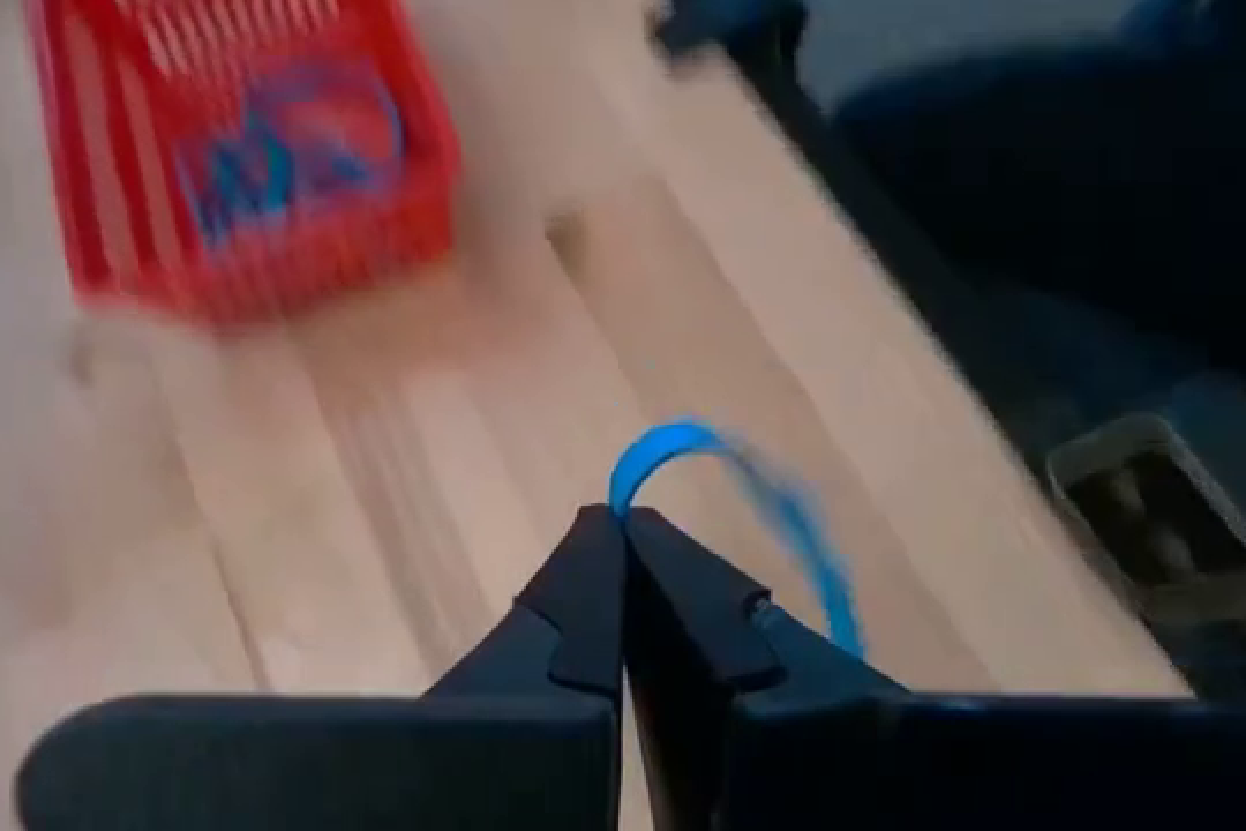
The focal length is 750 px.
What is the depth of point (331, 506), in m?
0.233
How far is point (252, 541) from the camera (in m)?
0.232
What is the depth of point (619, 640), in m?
0.067
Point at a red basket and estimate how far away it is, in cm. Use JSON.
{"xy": [153, 65], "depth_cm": 28.4}
